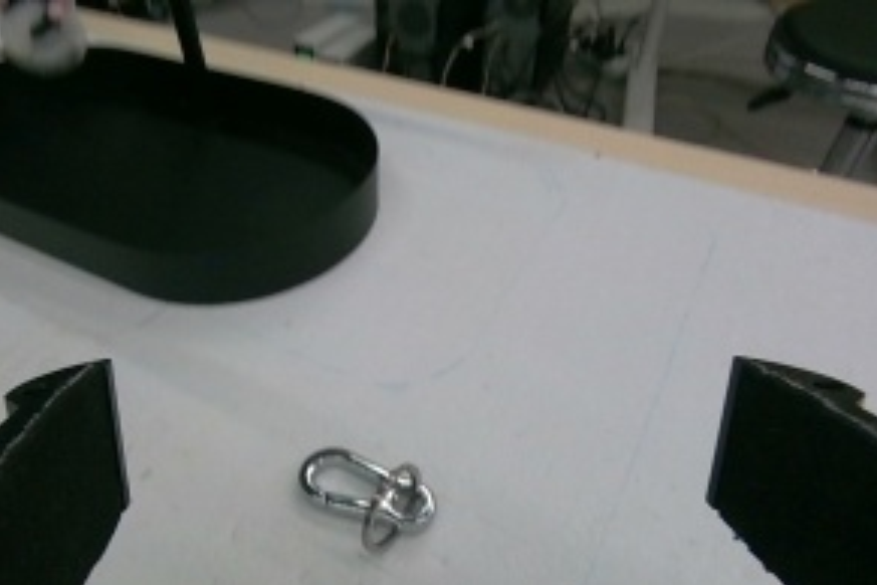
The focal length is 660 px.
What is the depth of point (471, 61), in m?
1.60
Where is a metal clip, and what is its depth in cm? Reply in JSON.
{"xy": [396, 511], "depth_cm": 21.4}
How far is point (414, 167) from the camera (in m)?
0.36
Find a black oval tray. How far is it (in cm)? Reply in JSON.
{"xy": [176, 173], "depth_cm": 37.0}
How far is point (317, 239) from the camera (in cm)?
28.8
